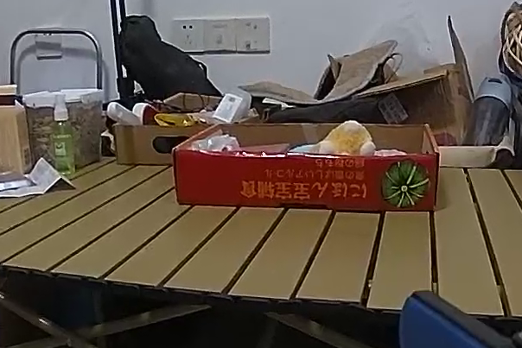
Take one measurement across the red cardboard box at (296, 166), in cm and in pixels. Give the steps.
Actual size ~ 32.2 cm
Endpoints: (173, 165), (438, 169)
Size in the image = sqrt((438 - 173)**2 + (169 - 165)**2) = 265 px
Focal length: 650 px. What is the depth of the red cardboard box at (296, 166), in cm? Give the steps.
Distance from the camera = focal length * actual size / size in the image = 650 * 32.2 / 265 = 79.0 cm
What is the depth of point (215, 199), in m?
0.800
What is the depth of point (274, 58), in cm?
158.5
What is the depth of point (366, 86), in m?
1.155
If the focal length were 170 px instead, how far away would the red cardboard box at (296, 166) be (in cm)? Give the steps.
Distance from the camera = focal length * actual size / size in the image = 170 * 32.2 / 265 = 20.7 cm
